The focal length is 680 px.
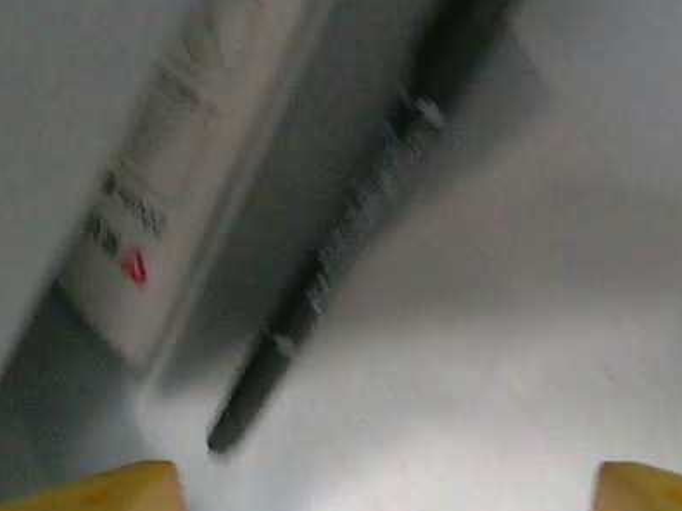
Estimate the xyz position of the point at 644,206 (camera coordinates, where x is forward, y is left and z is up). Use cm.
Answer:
(15.0, -6.9, 1.1)

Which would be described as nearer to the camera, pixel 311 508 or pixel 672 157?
pixel 672 157

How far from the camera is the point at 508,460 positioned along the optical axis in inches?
6.34

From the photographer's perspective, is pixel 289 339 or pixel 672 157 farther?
pixel 289 339

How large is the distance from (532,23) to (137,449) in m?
0.173

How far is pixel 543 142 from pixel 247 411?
110mm

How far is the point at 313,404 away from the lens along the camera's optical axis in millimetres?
190

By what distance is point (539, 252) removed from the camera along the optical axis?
161mm

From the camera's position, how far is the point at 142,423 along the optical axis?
0.221 m

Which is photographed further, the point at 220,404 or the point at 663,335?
the point at 220,404

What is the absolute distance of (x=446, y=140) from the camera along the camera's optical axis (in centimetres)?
17.6

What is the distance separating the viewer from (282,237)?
20.0 centimetres

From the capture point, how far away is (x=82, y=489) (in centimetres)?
8.4

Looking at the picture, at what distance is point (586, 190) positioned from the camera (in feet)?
0.514

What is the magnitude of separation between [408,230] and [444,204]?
12 mm

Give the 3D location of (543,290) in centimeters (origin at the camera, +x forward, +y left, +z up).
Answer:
(16.0, -4.8, -0.8)

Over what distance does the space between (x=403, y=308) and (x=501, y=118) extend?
5.5 cm

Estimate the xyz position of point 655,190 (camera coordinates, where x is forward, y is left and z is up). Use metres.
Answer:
(0.149, -0.071, 0.015)

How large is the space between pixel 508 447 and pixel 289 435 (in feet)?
0.207

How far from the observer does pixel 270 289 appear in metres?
0.200
